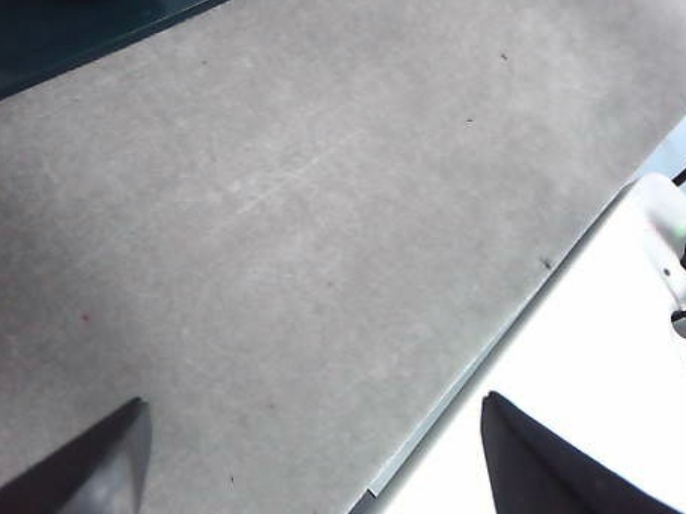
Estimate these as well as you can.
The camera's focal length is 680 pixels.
(1) Relative to the surface at column 479, row 169, how far back does the surface at column 554, row 68 sit?
Solution: approx. 7.4 centimetres
(2) how far away is the surface at column 298, row 298 from the camera in this shot
Solution: approx. 35.3 centimetres
(3) Camera-to-surface at column 503, row 266 range?
Solution: approx. 42.3 centimetres
(4) I want to know how far the surface at column 41, row 505 is from the surface at column 479, row 310.
Solution: approx. 33.9 centimetres
(5) How far off is the surface at column 218, row 45 from whoever took this picture?
Solution: approx. 39.1 centimetres
